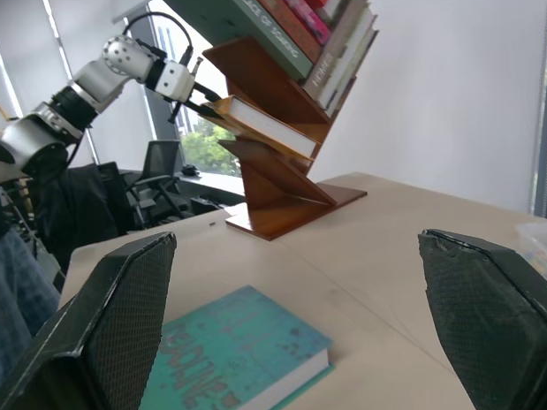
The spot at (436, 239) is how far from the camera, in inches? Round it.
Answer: 4
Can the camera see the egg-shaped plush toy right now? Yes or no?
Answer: no
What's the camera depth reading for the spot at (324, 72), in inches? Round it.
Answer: 24
